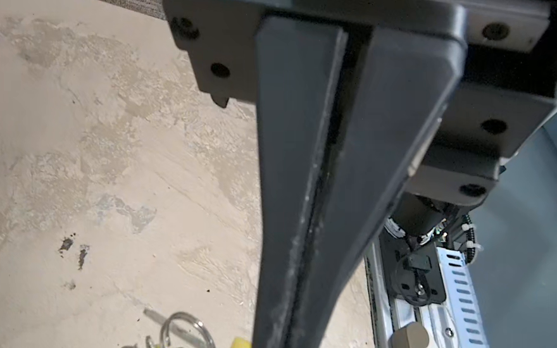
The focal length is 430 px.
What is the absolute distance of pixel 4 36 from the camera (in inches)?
19.72

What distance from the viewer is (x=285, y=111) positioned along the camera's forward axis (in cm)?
9.6

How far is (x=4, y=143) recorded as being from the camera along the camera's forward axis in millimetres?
418

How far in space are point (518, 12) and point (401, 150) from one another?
0.044m

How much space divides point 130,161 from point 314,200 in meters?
0.401

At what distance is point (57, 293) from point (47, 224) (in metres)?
0.066

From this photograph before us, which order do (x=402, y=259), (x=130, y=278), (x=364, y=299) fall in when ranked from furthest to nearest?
(x=402, y=259)
(x=364, y=299)
(x=130, y=278)

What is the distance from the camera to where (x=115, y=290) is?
37.0cm

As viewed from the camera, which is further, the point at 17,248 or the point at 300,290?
the point at 17,248

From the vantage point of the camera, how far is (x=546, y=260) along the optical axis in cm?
58.1

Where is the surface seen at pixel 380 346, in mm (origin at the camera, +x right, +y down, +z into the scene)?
(102, 165, 430)

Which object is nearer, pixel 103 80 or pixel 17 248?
pixel 17 248

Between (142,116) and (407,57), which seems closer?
(407,57)

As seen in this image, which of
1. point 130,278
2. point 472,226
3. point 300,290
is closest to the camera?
point 300,290

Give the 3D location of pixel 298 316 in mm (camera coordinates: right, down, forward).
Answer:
(4, 29, 90)

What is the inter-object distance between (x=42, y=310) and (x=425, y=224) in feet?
1.275

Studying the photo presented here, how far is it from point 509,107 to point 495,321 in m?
0.459

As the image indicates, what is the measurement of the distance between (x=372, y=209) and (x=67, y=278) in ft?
1.150

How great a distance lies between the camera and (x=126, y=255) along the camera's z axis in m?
0.393

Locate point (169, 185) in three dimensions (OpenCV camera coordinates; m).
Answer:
(-0.119, 0.012, 0.456)

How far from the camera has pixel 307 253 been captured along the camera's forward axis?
0.092 m

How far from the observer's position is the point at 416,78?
9.2 cm

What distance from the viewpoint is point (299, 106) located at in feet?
0.313
